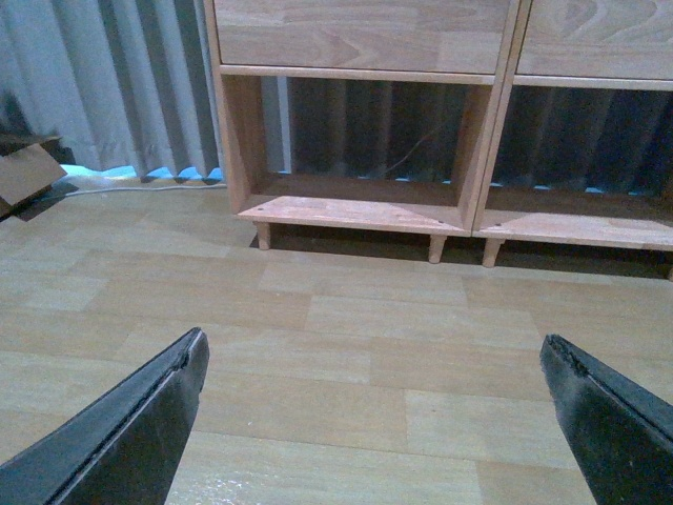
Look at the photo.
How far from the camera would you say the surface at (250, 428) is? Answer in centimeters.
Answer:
Its depth is about 67.4 cm.
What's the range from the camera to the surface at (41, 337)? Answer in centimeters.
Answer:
The depth is 83.7 cm.
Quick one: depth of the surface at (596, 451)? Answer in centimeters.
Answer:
About 8.3 cm from the camera.
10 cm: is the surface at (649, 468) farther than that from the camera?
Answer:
No.
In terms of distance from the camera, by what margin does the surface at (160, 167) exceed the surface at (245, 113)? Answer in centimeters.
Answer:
Roughly 37.4 cm farther from the camera.
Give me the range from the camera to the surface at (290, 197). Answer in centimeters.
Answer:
Depth: 113.8 cm.
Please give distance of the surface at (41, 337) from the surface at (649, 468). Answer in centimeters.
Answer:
Straight line: 101.0 cm.
